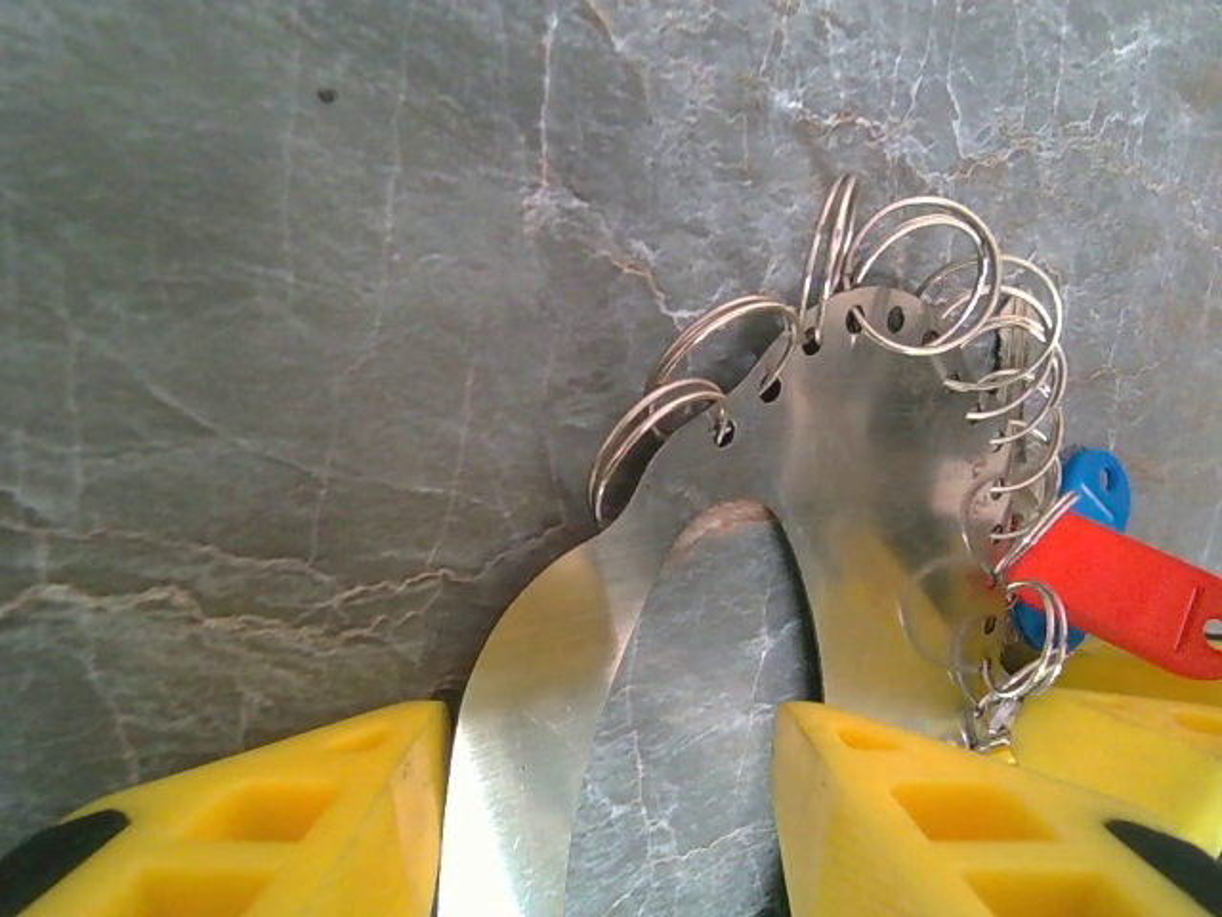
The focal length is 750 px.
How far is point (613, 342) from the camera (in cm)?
9.4
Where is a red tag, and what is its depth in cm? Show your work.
Position in the image: (1135, 597)
Edges: (1108, 641), (1150, 547)
Size in the image = √((1150 − 1108)² + (641 − 547)²) = 103 px
Physical size ≈ 2.0 cm
Distance = focal length × physical size / size in the image = 750 × 2.0 / 103 = 14.6 cm
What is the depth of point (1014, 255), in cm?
13.7
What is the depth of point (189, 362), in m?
0.07
